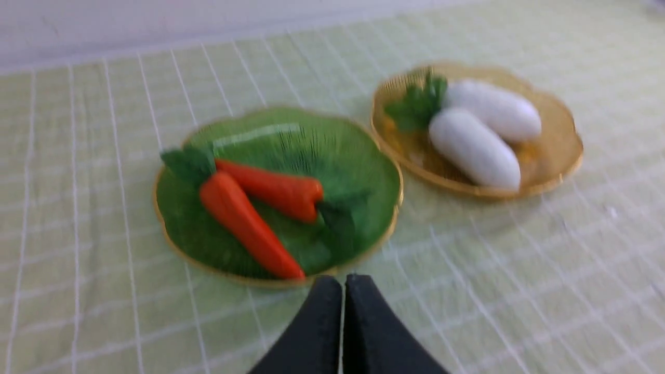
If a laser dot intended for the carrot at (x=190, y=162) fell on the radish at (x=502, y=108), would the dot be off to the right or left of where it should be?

right

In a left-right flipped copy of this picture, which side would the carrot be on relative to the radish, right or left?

right

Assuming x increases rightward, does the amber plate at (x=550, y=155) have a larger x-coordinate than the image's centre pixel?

yes

